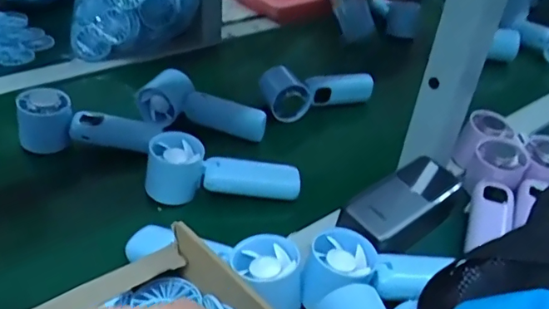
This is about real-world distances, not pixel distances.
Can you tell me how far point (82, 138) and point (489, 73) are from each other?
0.600m

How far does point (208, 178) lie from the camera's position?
20.02 inches

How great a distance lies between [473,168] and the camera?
0.537 meters

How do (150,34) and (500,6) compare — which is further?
(150,34)

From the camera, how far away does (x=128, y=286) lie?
0.357 m

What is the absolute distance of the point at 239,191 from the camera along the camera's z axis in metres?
0.513

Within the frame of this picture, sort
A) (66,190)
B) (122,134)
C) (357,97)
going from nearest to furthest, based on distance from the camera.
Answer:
(122,134) → (357,97) → (66,190)

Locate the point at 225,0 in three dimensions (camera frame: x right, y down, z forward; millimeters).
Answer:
(-91, -290, 962)

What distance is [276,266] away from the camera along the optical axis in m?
0.397

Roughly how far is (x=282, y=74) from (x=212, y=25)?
0.617ft

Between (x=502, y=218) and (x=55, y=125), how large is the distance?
0.456m

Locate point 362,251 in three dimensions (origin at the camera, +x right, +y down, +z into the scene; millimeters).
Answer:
(71, 79, 416)

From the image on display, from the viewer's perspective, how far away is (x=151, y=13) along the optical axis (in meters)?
0.711

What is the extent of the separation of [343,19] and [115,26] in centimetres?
37.1

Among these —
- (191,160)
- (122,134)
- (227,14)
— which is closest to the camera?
(191,160)

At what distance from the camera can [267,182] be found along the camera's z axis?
51.5cm

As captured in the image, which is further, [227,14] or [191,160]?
[227,14]

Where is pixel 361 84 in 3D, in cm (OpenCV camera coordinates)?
(11.7, -9.4, 68.8)

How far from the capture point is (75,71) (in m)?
0.720

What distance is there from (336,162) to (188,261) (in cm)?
40.3

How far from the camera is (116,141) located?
0.564 metres

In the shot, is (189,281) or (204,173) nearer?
(189,281)

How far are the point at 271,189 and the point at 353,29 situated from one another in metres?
0.440
